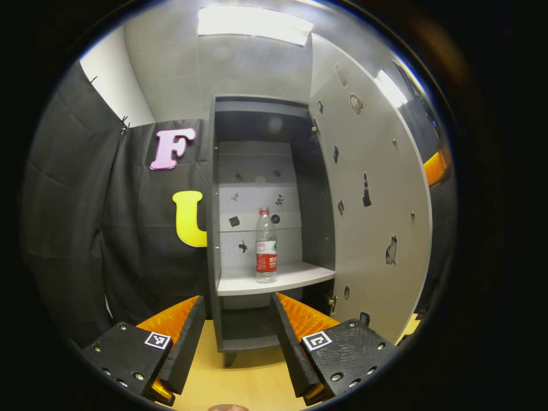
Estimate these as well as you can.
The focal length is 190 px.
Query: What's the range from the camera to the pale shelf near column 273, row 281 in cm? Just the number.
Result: 46.8
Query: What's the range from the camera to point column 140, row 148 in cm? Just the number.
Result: 83.6
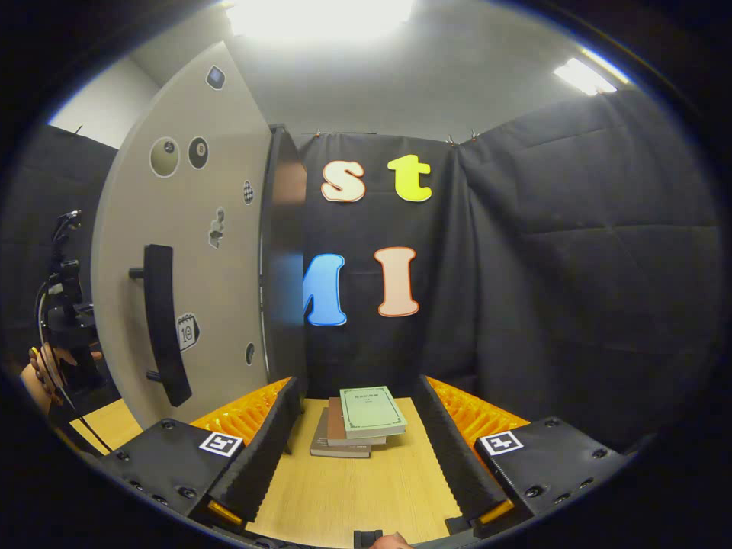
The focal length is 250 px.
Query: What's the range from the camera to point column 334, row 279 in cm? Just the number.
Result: 86.2
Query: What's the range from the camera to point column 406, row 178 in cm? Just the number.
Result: 90.1
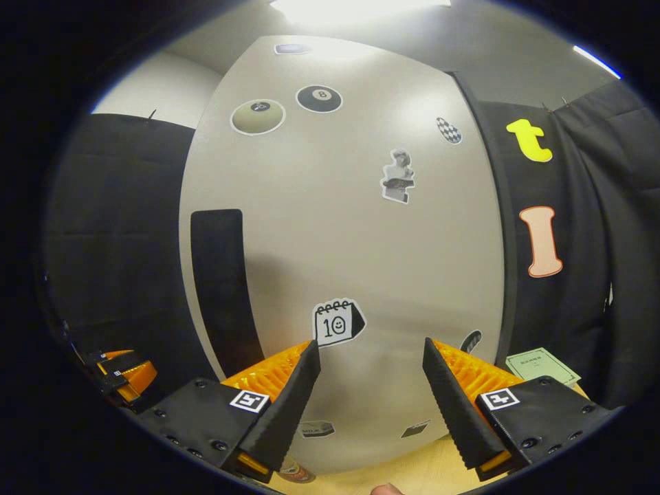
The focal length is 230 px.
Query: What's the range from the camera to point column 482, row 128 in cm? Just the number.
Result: 20.7
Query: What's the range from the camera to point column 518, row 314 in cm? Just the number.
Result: 51.5
